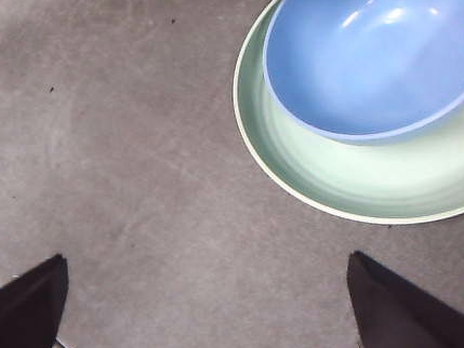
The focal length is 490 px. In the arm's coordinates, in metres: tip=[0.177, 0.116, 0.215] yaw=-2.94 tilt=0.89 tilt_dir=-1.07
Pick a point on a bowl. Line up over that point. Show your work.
Bowl: pixel (383, 36)
Where the gripper would land: (322, 344)
Offset right in the image ≈ 0.063 m
Offset up in the image ≈ 0.190 m
Image right, in the arm's axes = (cos(yaw), sin(yaw)) = (cos(-2.94), sin(-2.94)) = (-0.980, -0.200)
Image up, in the arm's axes = (-sin(yaw), cos(yaw)) = (0.200, -0.980)
Move = offset right · image right + offset up · image up = 0.063 · (-0.980, -0.200) + 0.190 · (0.200, -0.980) = (-0.024, -0.199) m
New position = tip + move = (0.177, 0.116) + (-0.024, -0.199) = (0.153, -0.083) m
Distance to move = √((-0.024)² + (-0.199)²) = 0.200 m
Already lined up (within 0.02 m)? 0.200 ≥ 0.02, so no
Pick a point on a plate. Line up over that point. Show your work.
Plate: pixel (394, 179)
Where the gripper would land: (322, 344)
Offset right in the image ≈ 0.055 m
Offset up in the image ≈ 0.094 m
Image right, in the arm's axes = (cos(yaw), sin(yaw)) = (cos(-2.94), sin(-2.94)) = (-0.980, -0.200)
Image up, in the arm's axes = (-sin(yaw), cos(yaw)) = (0.200, -0.980)
Move = offset right · image right + offset up · image up = 0.055 · (-0.980, -0.200) + 0.094 · (0.200, -0.980) = (-0.035, -0.103) m
New position = tip + move = (0.177, 0.116) + (-0.035, -0.103) = (0.142, 0.013) m
Distance to move = √((-0.035)² + (-0.103)²) = 0.109 m
Already lined up (within 0.02 m)? 0.109 ≥ 0.02, so no
